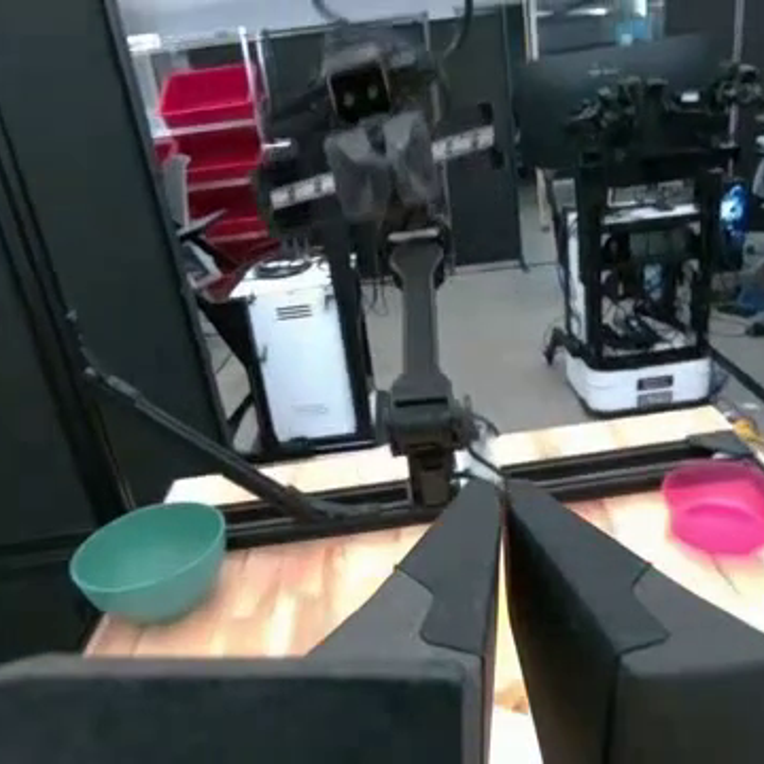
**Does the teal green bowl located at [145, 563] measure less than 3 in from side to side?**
no

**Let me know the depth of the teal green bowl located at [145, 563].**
Estimated at 72.6 cm.

